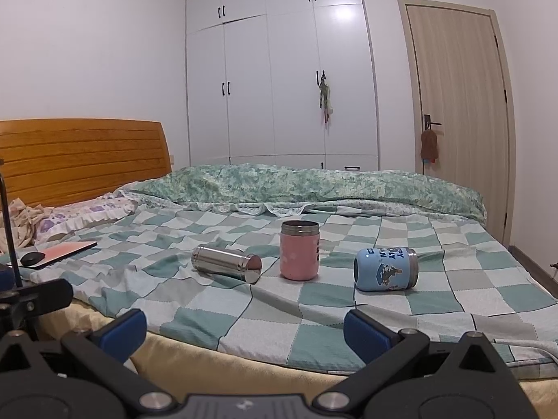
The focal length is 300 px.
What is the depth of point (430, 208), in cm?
105.6
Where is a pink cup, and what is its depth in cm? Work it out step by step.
Position in the image: (299, 250)
Opposite edges: (280, 250), (319, 250)
Apparent size = 319 - 280 = 39 px
Actual size ≈ 8.1 cm
Distance = focal length * actual size / apparent size = 300 * 8.1 / 39 = 62.3 cm
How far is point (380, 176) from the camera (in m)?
1.225
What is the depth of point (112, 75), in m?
1.822
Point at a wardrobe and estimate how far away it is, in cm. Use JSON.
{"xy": [282, 68], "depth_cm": 226.0}
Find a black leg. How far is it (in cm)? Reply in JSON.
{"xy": [7, 214], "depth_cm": 46.0}
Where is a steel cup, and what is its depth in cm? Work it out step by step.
Position in the image: (226, 263)
Opposite edges: (223, 275), (229, 250)
Apparent size = sqrt((229 - 223)^2 + (275 - 250)^2) = 26 px
Actual size ≈ 5.4 cm
Distance = focal length * actual size / apparent size = 300 * 5.4 / 26 = 62.3 cm
